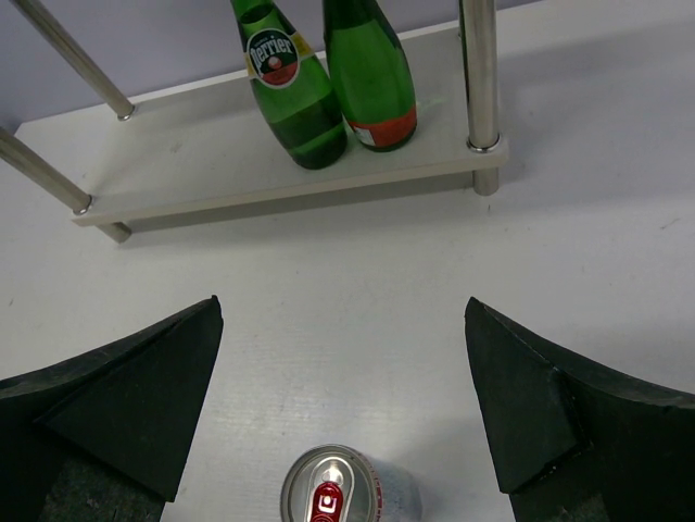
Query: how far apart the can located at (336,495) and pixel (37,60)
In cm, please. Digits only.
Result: 82.5
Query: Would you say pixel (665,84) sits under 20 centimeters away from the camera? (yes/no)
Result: No.
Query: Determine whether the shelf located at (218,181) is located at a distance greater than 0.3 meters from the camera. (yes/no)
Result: Yes.
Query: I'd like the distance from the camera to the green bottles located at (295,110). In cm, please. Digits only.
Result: 35.8
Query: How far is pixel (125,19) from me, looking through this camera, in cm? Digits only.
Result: 61.8
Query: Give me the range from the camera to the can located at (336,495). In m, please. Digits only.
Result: 0.208
